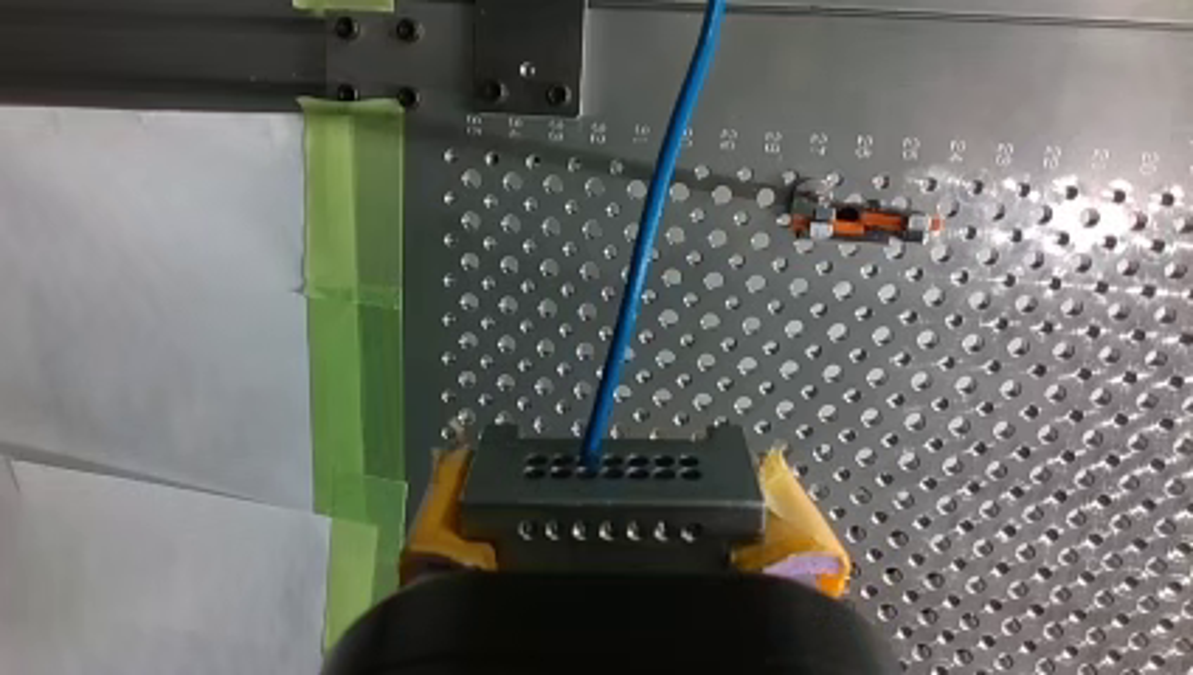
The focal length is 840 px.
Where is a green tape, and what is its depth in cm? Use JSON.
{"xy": [353, 130], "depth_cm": 41.1}
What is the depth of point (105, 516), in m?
0.486
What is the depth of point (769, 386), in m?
0.415
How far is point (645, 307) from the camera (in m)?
0.410
